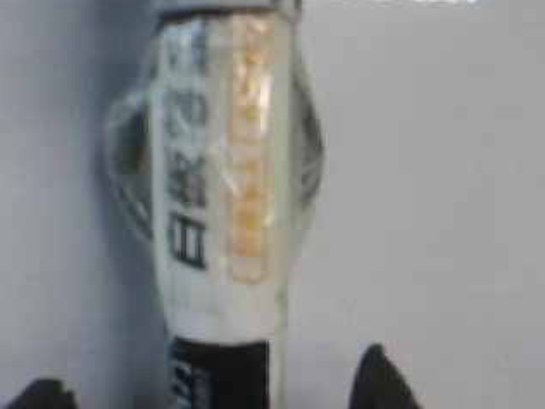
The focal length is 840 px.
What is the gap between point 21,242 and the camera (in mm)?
121

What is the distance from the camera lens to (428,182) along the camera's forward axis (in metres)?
0.131

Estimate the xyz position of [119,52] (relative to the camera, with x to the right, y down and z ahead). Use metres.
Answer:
(-0.021, -0.021, 0.118)

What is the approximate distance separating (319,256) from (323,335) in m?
0.013

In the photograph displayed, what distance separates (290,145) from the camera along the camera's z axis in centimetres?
10.3

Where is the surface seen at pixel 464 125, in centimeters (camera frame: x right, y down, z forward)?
(2.9, -1.2, 13.0)

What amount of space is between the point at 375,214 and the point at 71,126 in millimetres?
47

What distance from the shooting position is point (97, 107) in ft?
0.391

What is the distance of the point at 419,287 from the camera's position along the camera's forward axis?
134 mm

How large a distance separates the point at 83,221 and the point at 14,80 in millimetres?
22

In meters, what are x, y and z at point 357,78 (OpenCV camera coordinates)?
(0.012, -0.018, 0.126)

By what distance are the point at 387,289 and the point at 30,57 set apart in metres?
0.063

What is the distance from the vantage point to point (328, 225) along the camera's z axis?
0.424ft

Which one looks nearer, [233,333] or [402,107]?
[233,333]

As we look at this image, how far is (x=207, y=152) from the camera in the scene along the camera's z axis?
9.8 cm

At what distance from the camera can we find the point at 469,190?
5.19 inches

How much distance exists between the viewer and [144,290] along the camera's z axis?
12.5 centimetres

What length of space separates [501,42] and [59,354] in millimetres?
80

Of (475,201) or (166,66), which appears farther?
(475,201)

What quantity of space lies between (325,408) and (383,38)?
0.190 ft
